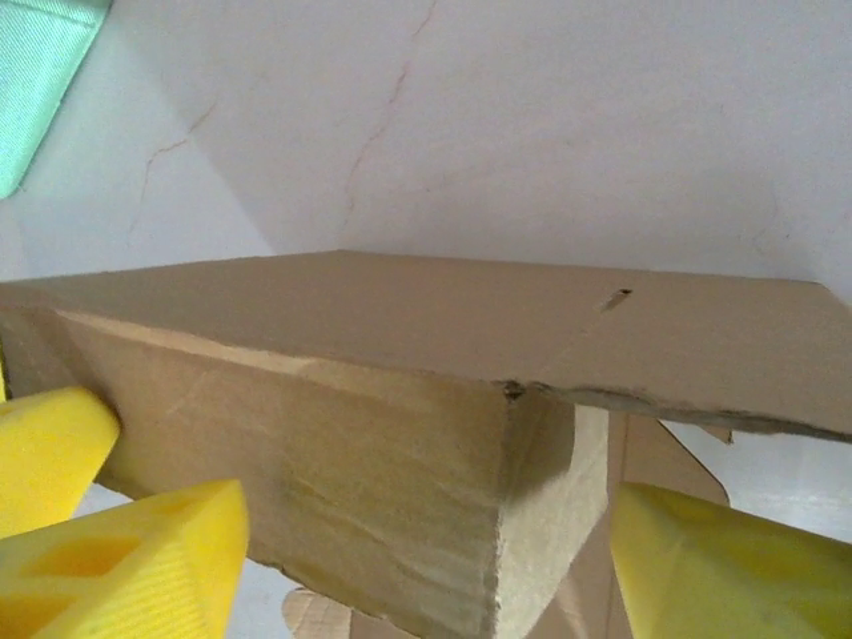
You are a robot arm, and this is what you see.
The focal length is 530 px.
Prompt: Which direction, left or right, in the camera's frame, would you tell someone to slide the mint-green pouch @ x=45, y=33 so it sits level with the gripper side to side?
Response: Right

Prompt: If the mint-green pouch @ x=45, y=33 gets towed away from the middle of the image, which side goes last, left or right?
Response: Right

